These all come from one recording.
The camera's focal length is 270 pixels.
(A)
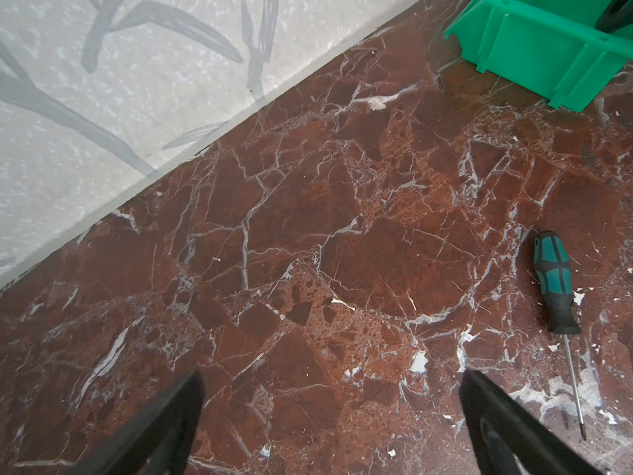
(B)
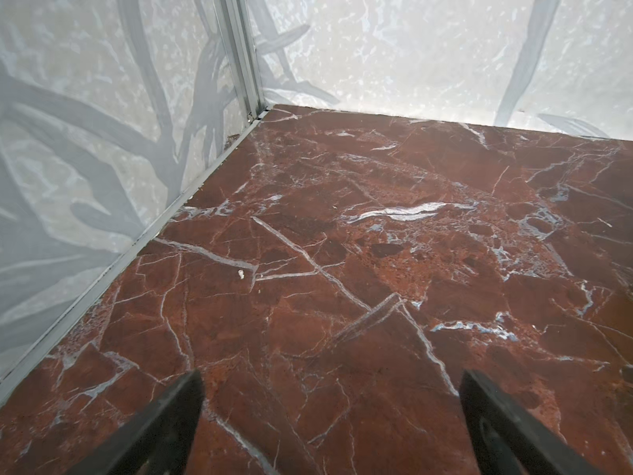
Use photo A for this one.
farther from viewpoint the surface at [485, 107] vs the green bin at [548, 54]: The surface at [485, 107].
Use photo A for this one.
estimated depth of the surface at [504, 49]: 27.9 cm.
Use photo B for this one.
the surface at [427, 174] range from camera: 28.7 cm.
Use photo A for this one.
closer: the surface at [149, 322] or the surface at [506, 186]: The surface at [506, 186].
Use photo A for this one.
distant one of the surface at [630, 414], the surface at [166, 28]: The surface at [166, 28].
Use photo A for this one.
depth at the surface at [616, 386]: 21.1 cm.
